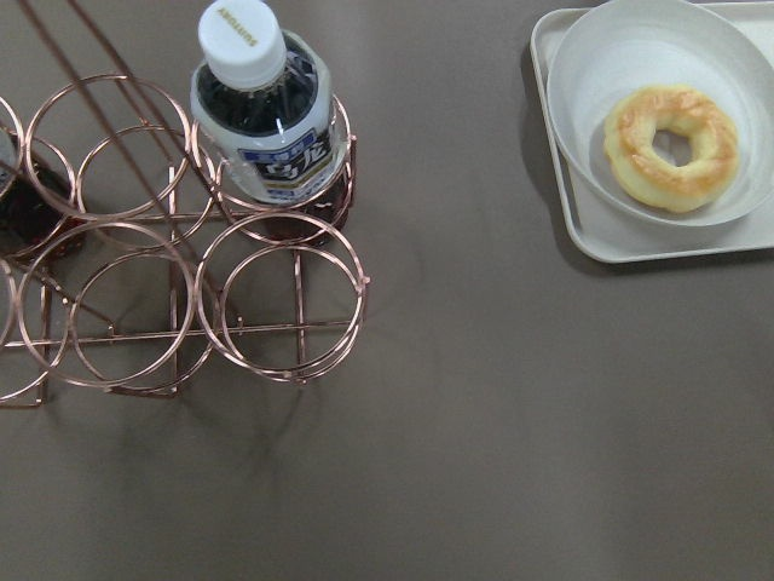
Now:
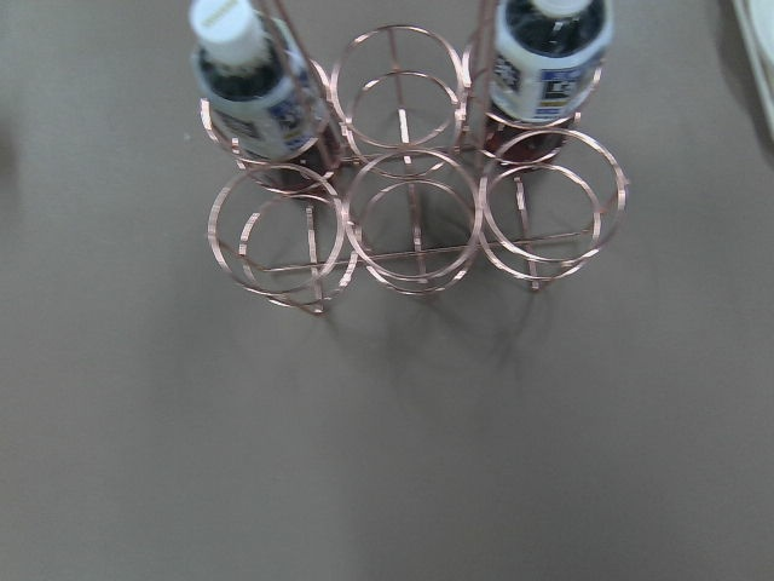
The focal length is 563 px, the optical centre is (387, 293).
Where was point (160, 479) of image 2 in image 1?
out of view
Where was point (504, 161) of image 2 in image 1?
[264, 238]
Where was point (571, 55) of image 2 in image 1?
[272, 134]
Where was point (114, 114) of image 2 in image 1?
out of view
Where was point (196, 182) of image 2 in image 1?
out of view
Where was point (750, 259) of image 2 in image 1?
[537, 359]
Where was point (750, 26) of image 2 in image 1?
[550, 111]
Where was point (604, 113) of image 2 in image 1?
[398, 188]
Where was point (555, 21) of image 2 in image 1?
[247, 94]
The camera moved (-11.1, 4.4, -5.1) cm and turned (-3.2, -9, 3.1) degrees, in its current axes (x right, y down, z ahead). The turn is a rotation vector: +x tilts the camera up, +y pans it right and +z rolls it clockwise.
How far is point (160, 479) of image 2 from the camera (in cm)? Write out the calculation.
In image 1: out of view, so can't triangulate
Depth by eye ≈ 45.2 cm
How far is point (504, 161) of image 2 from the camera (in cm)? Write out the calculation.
In image 1: (264, 238)
Lens distortion: small
Corrected for the turn = (264, 238) rotated by (3.2, 9, -3.1) degrees = (350, 212)
Disparity in x = 350 − 504 = -154 px
Pixels from centre = 350 − 387 = -37 px
Depth = (focal length × move right − pixels from centre × move ahead) / disparity = (563 × (-11.1) − (-37) × (-5.1)) / (-154) = (-6249.3 − 188.7) / (-154) = -6438 / (-154) = 41.8 cm
